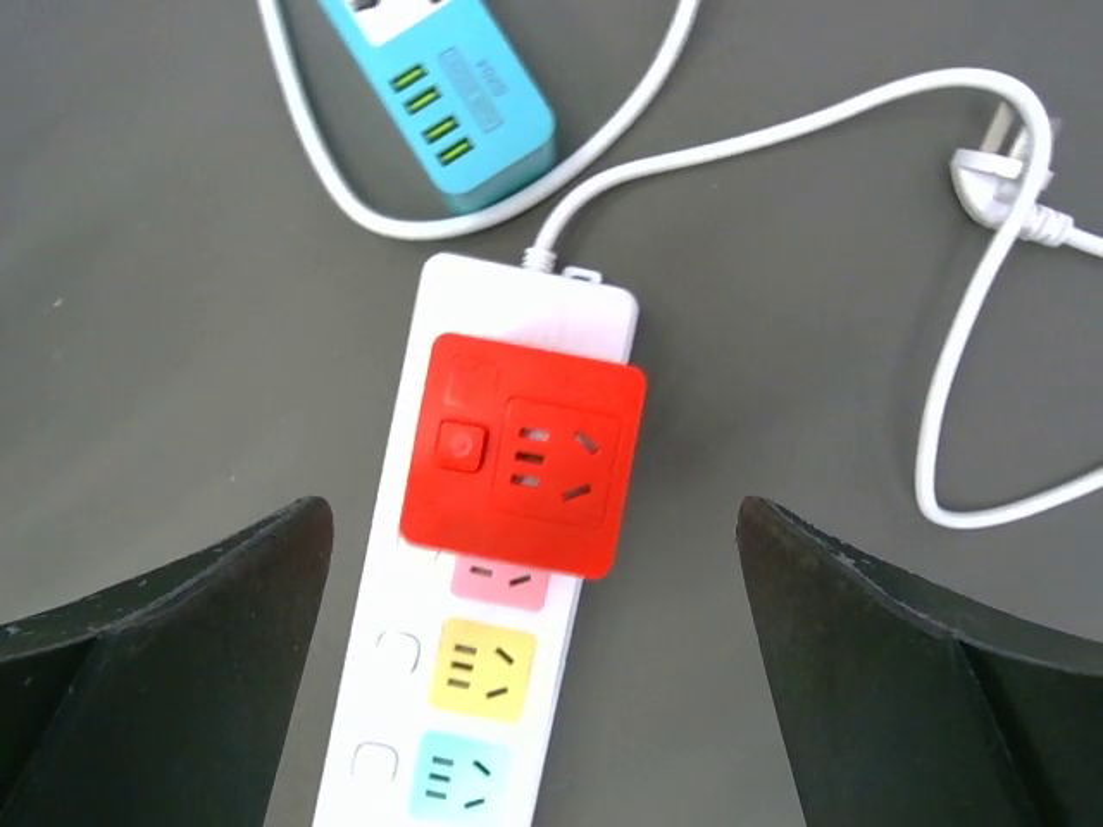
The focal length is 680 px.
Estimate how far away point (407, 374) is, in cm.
24.5
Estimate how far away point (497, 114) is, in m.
0.24
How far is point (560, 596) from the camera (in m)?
0.24
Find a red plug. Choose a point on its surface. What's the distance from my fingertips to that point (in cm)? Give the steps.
Where the fingertips would meet: at (534, 511), depth ≈ 14.9 cm
Red plug: at (526, 429), depth ≈ 18.2 cm
Forward = object depth - fingertip depth = 18.2 - 14.9 = 3.3 cm
Right of the fingertips ≈ -0.3 cm
Down from the fingertips ≈ -1.7 cm
Straight-line distance = sqrt(forward^2 + right^2 + down^2) = sqrt(3.3^2 + (-0.3)^2 + (-1.7)^2) = 3.7 cm
